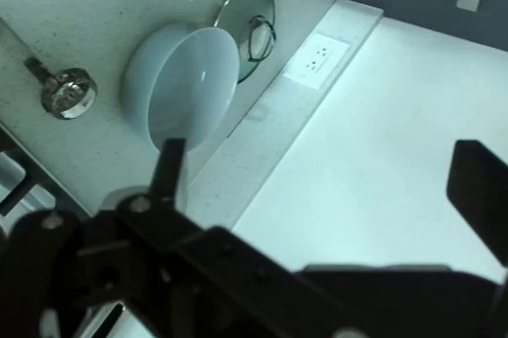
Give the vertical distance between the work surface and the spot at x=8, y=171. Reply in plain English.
Its height is 0.020 m.

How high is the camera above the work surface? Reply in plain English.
The camera is at 0.408 m.

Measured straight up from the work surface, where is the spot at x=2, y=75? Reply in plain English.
Its height is 0.000 m.

